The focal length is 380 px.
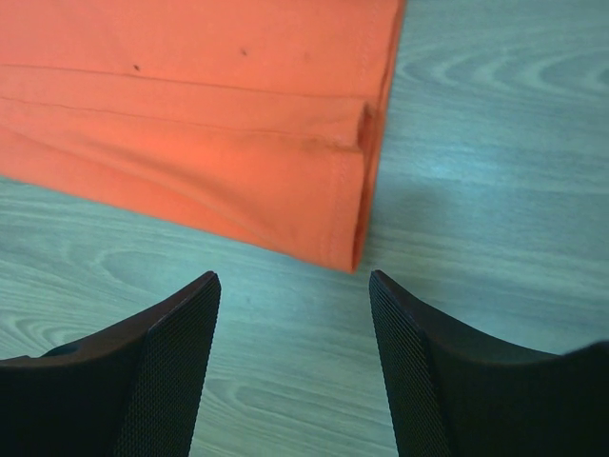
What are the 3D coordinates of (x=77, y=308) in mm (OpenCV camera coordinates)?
(-177, 60, 288)

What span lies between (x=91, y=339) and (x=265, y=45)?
0.660 feet

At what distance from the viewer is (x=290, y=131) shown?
0.23 m

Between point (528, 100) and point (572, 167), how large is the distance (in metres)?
0.04

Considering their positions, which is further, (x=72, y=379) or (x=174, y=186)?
(x=174, y=186)

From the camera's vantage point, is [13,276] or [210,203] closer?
[210,203]

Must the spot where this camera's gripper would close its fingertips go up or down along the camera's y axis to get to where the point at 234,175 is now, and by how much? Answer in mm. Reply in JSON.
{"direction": "up", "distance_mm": 54}

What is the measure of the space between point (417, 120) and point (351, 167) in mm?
44

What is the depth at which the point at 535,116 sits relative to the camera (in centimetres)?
19.3

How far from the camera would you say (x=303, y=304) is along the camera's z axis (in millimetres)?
236

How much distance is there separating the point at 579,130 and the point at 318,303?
168 mm

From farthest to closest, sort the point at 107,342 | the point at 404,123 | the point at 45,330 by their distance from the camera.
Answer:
the point at 45,330, the point at 404,123, the point at 107,342

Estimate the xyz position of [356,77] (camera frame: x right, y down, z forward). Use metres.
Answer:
(0.029, -0.088, 0.214)

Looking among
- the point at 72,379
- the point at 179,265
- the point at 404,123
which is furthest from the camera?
the point at 179,265

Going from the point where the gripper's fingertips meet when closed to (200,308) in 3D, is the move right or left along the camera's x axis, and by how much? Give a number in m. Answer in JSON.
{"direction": "left", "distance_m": 0.030}

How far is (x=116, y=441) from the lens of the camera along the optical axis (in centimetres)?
7.2

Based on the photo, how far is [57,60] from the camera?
274 millimetres

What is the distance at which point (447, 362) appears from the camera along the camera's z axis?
0.222 feet

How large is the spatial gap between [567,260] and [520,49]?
112 mm

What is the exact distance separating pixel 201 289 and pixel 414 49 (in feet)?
0.57

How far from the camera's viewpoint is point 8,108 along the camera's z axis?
286 mm

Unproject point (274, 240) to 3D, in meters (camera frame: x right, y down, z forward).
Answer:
(-0.019, 0.005, 0.230)

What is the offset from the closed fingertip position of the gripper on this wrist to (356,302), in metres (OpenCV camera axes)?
(0.035, 0.023, 0.077)

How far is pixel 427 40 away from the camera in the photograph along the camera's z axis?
0.671 feet

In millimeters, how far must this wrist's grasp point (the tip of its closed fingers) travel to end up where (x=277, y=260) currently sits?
91

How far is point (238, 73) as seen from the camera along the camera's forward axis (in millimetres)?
235
